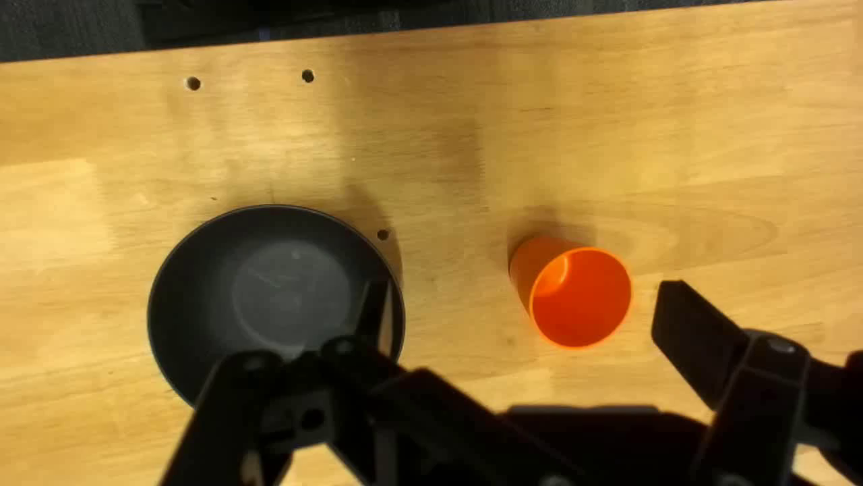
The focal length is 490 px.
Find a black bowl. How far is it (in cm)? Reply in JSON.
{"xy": [265, 275], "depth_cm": 39.6}
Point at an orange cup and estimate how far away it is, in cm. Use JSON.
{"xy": [570, 277], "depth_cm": 42.0}
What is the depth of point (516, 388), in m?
0.458
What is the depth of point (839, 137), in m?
0.439
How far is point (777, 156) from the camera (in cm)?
43.5
